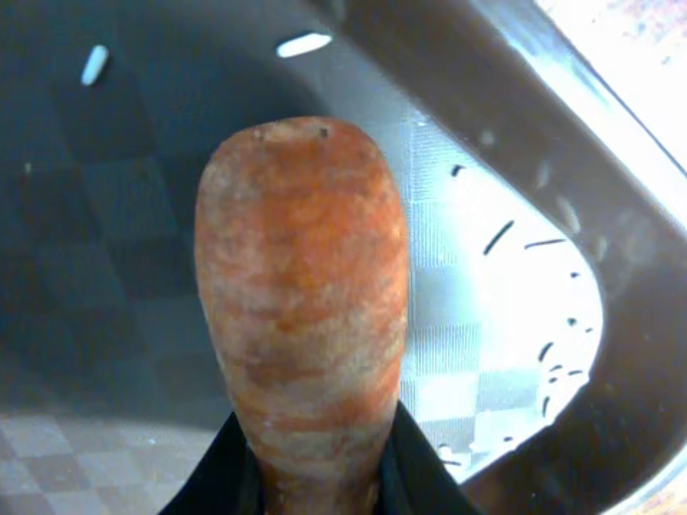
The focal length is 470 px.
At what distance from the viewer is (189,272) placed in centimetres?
7.6

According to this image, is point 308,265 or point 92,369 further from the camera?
point 92,369

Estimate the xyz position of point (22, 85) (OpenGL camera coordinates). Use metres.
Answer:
(-0.043, 0.023, -0.059)

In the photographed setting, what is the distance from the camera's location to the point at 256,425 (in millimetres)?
64

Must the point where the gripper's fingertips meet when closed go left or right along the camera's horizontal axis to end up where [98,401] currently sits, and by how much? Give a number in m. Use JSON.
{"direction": "left", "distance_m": 0.041}

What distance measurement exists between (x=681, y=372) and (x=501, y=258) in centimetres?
3.5

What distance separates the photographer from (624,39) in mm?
63

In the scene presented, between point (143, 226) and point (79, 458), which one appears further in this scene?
point (79, 458)

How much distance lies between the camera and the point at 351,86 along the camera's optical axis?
6.3cm

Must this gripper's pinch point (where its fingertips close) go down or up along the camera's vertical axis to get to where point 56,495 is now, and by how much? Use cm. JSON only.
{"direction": "down", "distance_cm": 2.1}

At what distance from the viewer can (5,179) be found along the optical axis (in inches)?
2.57

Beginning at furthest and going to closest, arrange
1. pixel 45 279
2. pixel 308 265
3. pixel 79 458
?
pixel 79 458 > pixel 45 279 > pixel 308 265

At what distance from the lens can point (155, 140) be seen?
6.5cm

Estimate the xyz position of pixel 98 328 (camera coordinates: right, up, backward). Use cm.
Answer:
(-4.4, -1.3, -8.0)

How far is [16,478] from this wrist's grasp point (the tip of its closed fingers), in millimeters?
67

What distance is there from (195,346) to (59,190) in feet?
0.115

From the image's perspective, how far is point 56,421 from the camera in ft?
0.296

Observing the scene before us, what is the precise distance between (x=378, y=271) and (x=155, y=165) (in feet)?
0.119

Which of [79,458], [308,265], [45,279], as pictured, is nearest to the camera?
[308,265]

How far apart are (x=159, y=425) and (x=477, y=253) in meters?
0.071

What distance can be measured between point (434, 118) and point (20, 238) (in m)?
0.066

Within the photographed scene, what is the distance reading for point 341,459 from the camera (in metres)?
0.065

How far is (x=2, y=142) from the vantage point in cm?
6.3

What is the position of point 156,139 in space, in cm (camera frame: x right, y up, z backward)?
(-2.7, 1.7, -6.4)

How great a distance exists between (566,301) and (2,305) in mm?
98

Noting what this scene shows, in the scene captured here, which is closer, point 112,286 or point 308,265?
point 308,265

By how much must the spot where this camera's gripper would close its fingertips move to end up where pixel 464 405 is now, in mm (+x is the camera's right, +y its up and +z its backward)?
(32, 4, 0)
